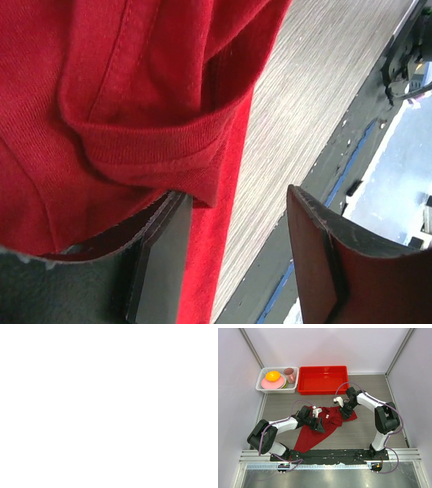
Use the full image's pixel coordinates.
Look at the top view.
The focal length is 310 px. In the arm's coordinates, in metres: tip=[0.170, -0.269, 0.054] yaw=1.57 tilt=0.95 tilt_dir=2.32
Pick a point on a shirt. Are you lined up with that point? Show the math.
Shirt: at (143, 146)
Going straight down, the gripper lands at: (223, 183)
Error right in the picture ≈ -0.050 m
Error up in the picture ≈ 0.032 m
Picture right, in the arm's axes = (cos(yaw), sin(yaw)) = (cos(1.57), sin(1.57)) = (0.001, 1.000)
Picture up, in the arm's axes = (-sin(yaw), cos(yaw)) = (-1.000, 0.001)
Move = error right × picture right + error up × picture up = -0.050 × (0.001, 1.000) + 0.032 × (-1.000, 0.001) = (-0.032, -0.050) m
Target = tip + move = (0.170, -0.269) + (-0.032, -0.050) = (0.138, -0.319) m
Length of the move = √((-0.032)² + (-0.050)²) = 0.059 m
Lined up (within 0.02 m)? 0.059 ≥ 0.02, so no
